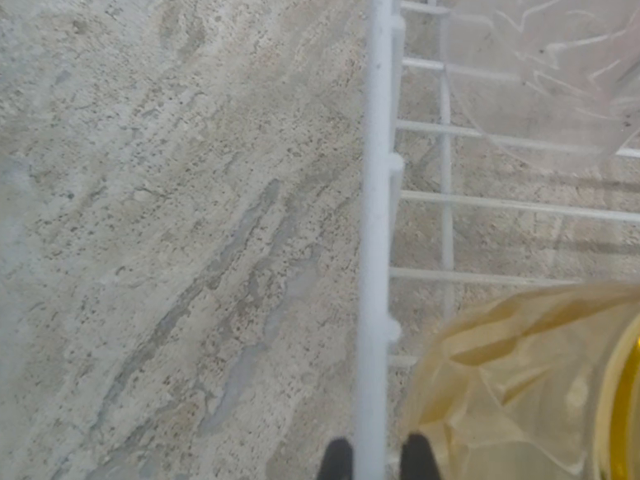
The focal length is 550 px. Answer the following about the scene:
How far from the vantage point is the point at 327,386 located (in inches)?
7.76

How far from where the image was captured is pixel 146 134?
0.206 m

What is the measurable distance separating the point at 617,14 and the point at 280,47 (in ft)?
0.429

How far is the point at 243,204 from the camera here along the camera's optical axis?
0.206 metres

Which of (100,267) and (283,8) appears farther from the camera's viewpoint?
(283,8)

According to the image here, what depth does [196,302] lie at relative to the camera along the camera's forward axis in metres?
0.197

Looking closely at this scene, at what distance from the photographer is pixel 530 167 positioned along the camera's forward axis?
224mm

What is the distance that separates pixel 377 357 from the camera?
0.281ft

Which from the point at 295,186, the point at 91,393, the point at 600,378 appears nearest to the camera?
the point at 600,378

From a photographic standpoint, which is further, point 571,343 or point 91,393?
point 91,393

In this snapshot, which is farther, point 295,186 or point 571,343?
point 295,186

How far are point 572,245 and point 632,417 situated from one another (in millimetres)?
141

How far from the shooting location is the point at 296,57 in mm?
221

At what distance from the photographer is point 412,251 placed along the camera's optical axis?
210 mm

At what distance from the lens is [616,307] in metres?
0.100

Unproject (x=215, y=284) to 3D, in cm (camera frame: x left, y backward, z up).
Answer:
(3.5, -19.9, -1.3)

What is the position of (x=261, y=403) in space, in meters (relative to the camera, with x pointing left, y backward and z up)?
(0.018, -0.193, -0.048)

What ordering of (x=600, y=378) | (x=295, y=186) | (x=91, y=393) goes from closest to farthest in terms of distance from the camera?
(x=600, y=378)
(x=91, y=393)
(x=295, y=186)

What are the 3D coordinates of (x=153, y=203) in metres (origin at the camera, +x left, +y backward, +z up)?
(0.057, -0.202, 0.013)

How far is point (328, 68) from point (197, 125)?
0.186ft

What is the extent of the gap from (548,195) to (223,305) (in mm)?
135

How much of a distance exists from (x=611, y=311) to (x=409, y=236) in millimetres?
114

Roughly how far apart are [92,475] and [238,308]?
0.060 meters
